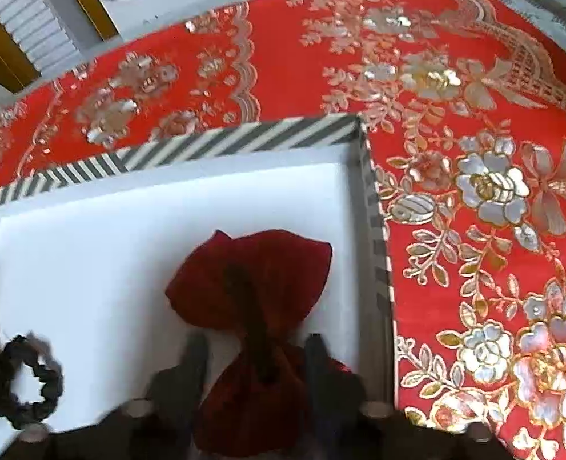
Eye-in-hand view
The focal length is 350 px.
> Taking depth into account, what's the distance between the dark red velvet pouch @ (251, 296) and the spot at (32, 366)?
0.138 meters
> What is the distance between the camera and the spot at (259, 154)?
0.194 meters
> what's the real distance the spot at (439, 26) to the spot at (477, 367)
0.295 meters
